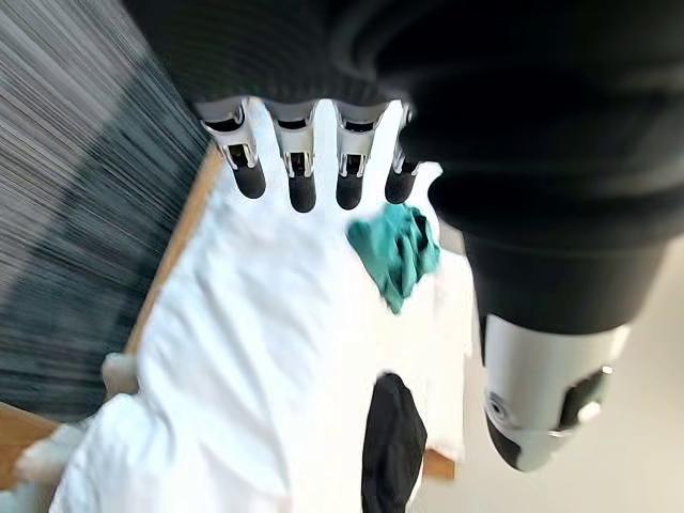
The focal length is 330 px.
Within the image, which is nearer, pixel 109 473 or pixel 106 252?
pixel 109 473

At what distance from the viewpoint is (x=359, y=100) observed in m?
0.072

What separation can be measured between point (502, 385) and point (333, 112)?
0.362m

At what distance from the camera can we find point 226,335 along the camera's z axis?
298mm

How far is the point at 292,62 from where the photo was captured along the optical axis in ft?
0.212

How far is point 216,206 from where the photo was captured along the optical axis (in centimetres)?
38.5

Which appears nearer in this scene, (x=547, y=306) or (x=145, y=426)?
(x=547, y=306)

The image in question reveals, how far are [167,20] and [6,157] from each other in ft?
1.731

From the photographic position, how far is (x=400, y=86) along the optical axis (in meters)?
0.062

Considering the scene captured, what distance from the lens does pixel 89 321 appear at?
518mm

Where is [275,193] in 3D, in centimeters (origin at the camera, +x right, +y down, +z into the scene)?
(-7.9, -8.6, 35.4)

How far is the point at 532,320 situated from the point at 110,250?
0.633m

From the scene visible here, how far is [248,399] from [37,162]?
1.449ft

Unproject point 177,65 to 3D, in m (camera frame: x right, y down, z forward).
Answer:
(-0.036, -0.044, 0.070)

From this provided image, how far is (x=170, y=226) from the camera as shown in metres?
0.645

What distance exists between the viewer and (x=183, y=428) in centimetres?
26.9

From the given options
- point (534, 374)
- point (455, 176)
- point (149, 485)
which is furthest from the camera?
point (149, 485)
